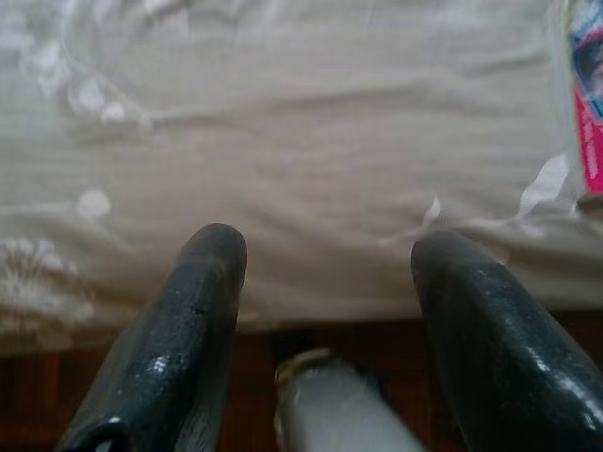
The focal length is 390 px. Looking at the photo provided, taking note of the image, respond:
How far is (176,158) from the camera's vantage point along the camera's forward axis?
0.844 ft

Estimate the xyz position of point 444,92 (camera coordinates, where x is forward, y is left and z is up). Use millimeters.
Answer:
(268, -102, 94)

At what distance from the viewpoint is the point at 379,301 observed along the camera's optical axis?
276 mm

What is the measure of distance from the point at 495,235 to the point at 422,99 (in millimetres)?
108

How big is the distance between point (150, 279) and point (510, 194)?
0.253 metres

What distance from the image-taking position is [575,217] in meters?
0.257

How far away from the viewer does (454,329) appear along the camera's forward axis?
7.6 centimetres

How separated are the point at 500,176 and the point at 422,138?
0.060 m

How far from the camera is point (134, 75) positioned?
0.265 meters

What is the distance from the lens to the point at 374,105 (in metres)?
0.266

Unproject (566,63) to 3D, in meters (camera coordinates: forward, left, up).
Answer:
(0.273, -0.194, 0.117)

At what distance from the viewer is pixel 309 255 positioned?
257 millimetres

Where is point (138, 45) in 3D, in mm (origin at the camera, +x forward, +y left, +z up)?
(269, 116, 128)

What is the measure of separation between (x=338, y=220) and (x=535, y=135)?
15.3 cm

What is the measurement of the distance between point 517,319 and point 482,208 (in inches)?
8.56

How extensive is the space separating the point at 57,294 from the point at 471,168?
0.980 feet

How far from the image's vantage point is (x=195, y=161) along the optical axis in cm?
25.7

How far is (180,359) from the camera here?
0.056 meters
